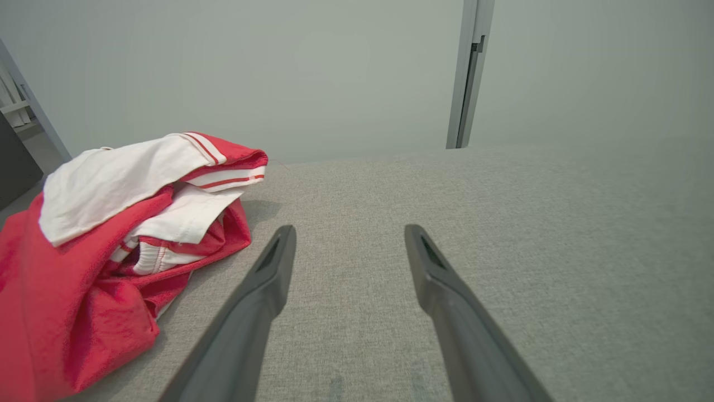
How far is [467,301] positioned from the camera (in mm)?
69

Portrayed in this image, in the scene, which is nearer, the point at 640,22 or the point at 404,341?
the point at 404,341

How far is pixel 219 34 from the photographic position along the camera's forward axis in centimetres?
56.8

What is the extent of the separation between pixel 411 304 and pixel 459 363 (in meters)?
0.141

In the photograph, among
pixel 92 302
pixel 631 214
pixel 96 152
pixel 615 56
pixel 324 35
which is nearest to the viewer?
pixel 92 302

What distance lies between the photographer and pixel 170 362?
0.172 m

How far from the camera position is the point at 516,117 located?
0.723m

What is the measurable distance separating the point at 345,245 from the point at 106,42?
704 mm

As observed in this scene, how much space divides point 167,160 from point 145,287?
101 millimetres

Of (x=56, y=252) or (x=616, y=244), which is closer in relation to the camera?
(x=56, y=252)

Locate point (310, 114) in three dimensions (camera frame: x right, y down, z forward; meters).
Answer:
(-0.114, -0.209, 0.668)

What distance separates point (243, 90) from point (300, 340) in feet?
2.001

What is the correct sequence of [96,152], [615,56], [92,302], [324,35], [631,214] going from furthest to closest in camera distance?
1. [615,56]
2. [324,35]
3. [631,214]
4. [96,152]
5. [92,302]

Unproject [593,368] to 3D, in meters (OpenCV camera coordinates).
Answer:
(0.141, 0.100, 0.151)

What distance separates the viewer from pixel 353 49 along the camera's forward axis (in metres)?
0.603

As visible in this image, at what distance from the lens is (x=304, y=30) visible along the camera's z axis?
57.8 cm

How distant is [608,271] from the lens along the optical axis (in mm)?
208

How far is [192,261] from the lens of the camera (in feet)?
0.715

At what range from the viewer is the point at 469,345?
0.060 metres

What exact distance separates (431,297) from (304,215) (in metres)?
0.230

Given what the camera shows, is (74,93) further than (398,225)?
Yes

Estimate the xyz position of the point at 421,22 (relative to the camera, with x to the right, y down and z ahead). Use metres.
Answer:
(0.136, -0.379, 0.586)

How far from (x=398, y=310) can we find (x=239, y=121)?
629mm
